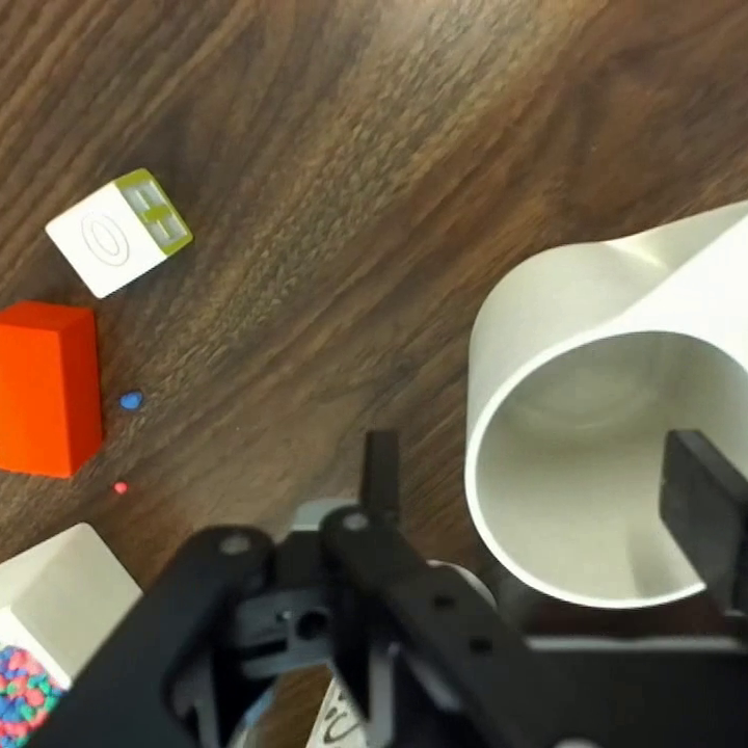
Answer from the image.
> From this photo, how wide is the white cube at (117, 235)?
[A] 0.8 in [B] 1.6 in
B
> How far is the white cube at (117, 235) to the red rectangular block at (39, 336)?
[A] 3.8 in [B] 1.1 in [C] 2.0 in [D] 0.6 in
C
